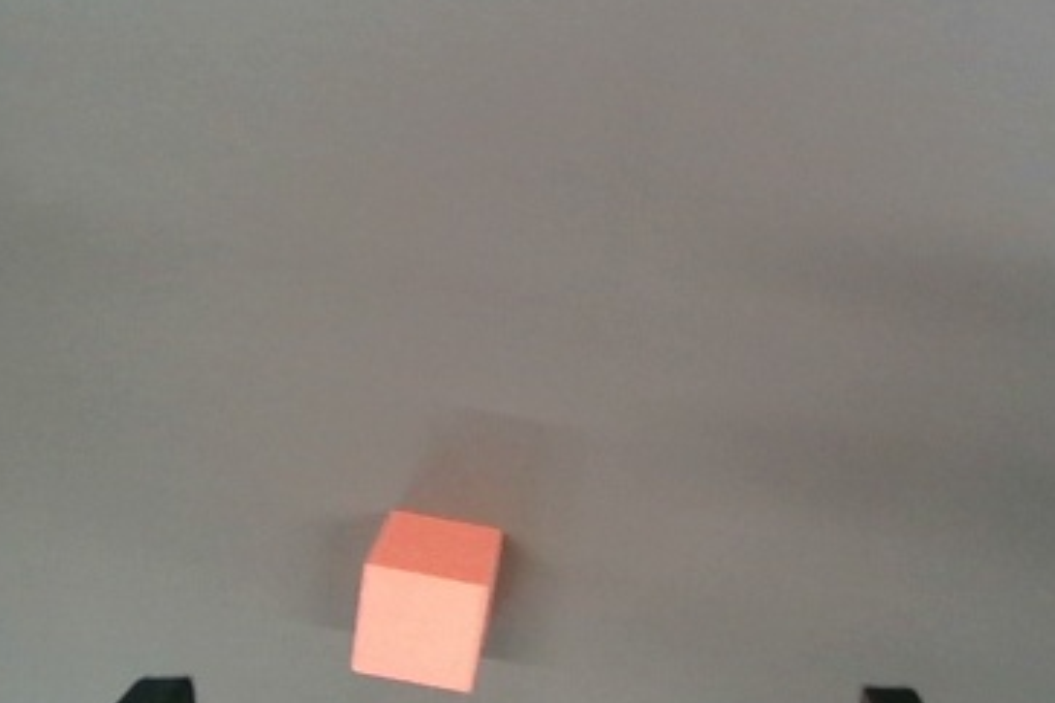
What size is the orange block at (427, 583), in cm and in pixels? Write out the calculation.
Physical size: about 8.2 cm
Edge pixels: (409, 682), (440, 519)
Size in pixels = sqrt((440 - 409)^2 + (682 - 519)^2) = 166 px
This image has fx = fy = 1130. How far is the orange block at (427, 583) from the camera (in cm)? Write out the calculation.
Distance from the camera = focal length * physical size / size in pixels = 1130 * 8.2 / 166 = 55.8 cm
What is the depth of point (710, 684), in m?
0.626
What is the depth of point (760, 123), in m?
0.533
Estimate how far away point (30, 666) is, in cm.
63.9
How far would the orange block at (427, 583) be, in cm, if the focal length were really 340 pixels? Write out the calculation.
Distance from the camera = focal length * physical size / size in pixels = 340 * 8.2 / 166 = 16.8 cm
